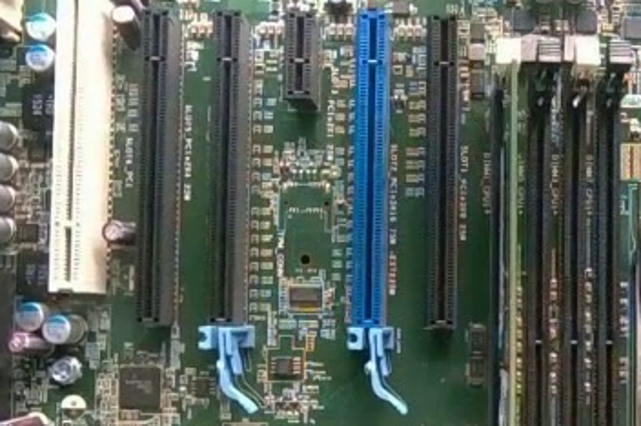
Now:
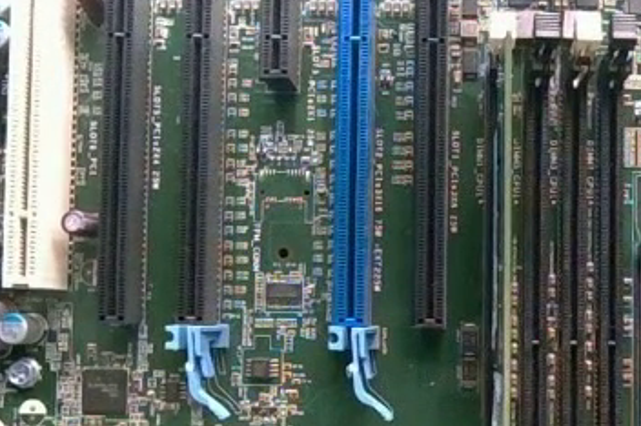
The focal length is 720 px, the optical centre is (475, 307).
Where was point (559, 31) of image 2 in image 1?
[561, 55]
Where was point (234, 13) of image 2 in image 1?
[258, 37]
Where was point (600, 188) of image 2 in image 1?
[598, 199]
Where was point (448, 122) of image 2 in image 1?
[458, 139]
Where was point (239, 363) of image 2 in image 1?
[264, 361]
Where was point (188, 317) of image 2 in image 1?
[219, 319]
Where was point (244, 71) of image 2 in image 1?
[269, 91]
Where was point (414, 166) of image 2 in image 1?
[426, 179]
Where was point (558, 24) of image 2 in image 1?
[559, 49]
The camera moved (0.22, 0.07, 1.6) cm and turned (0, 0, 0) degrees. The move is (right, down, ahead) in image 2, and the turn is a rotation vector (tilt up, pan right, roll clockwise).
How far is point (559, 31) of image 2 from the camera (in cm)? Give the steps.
In image 1: (561, 55)
Lens distortion: small
Without the rotation = (561, 55) rotated by (0, 0, 0) degrees = (561, 55)
Disparity in y = 55 - 31 = 24 px
Pixels from centre = 55 - 307 = -252 px
Depth = (focal length × move down - pixels from centre × move ahead) / disparity = (720 × 0.07 - (-252) × 1.6) / 24 = (50.4 - (-403.2)) / 24 = 453.6 / 24 = 18.9 cm
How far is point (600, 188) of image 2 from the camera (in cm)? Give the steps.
In image 1: (598, 199)
Lens distortion: small
Without the rotation = (598, 199) rotated by (0, 0, 0) degrees = (598, 199)
Disparity in y = 199 - 188 = 11 px
Pixels from centre = 199 - 307 = -108 px
Depth = (focal length × move down - pixels from centre × move ahead) / disparity = (720 × 0.07 - (-108) × 1.6) / 11 = (50.4 - (-172.8)) / 11 = 223.2 / 11 = 20.3 cm
